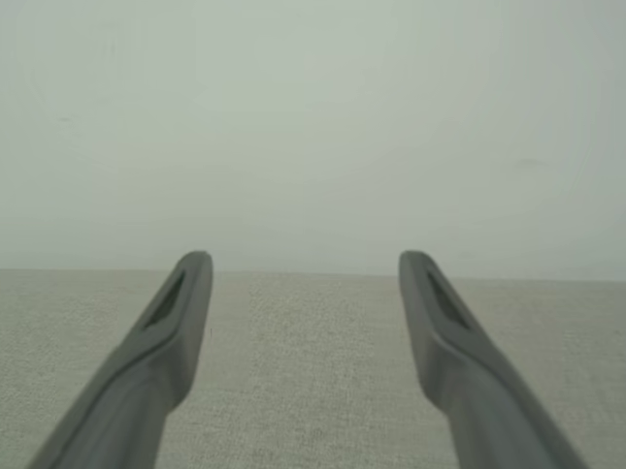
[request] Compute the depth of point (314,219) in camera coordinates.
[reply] 67.7cm
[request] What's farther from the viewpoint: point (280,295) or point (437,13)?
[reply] point (437,13)
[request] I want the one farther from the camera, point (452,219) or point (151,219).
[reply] point (151,219)
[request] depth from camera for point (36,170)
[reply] 74.4cm
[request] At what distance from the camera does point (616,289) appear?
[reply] 42.6cm
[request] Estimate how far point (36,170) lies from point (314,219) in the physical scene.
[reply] 45.9cm
